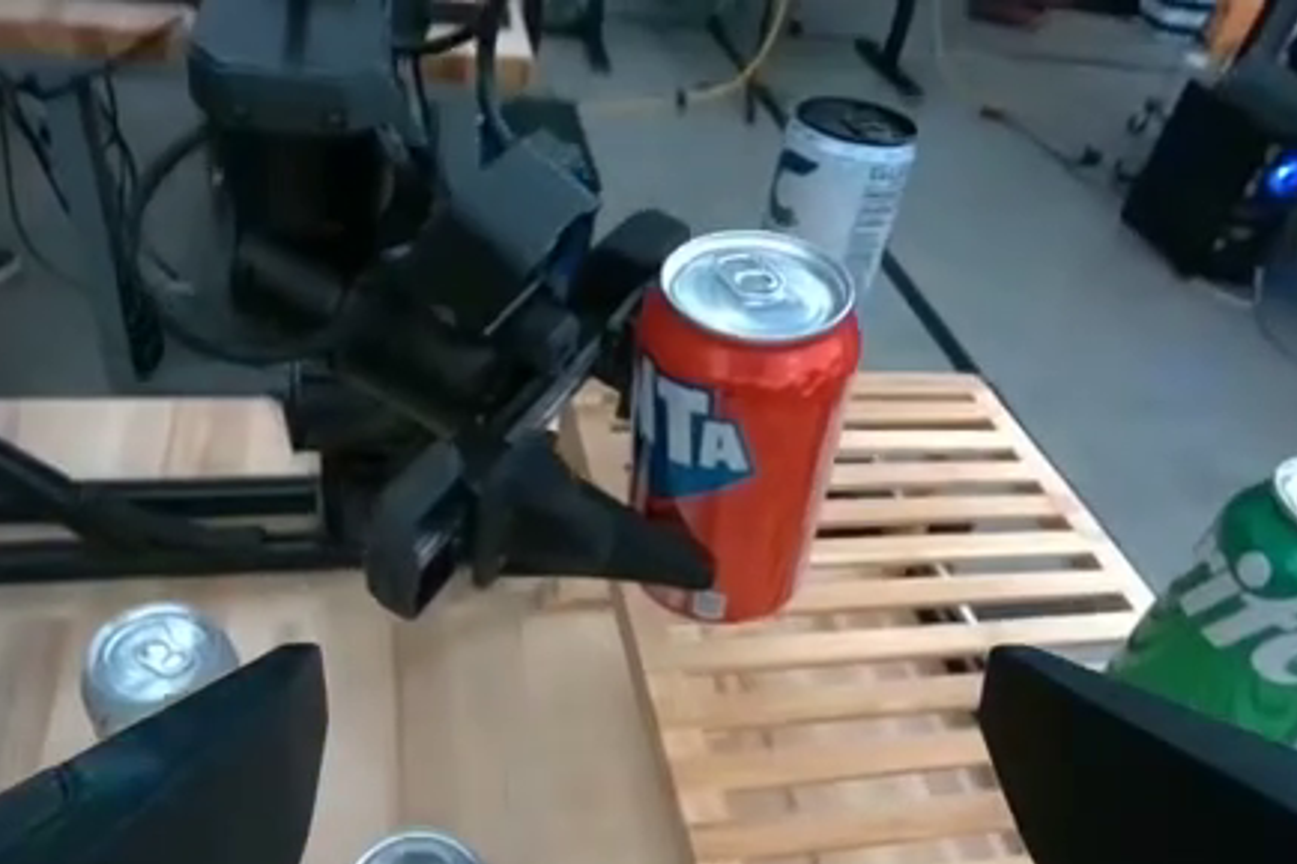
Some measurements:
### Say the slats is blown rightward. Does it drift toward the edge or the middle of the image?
The edge

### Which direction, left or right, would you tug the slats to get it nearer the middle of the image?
Left

